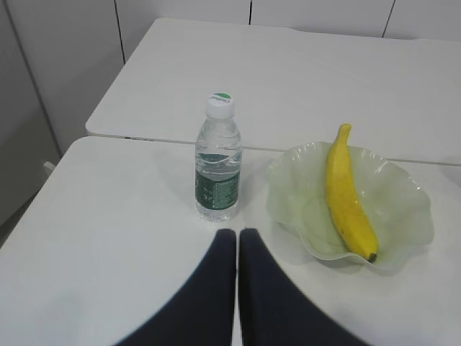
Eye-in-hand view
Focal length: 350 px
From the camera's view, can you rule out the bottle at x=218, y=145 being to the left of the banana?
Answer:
No
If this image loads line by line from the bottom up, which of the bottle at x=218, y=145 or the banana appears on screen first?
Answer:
The banana
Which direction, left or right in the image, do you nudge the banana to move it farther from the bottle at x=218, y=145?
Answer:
Right
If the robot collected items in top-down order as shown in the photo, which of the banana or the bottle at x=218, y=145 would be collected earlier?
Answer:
The bottle
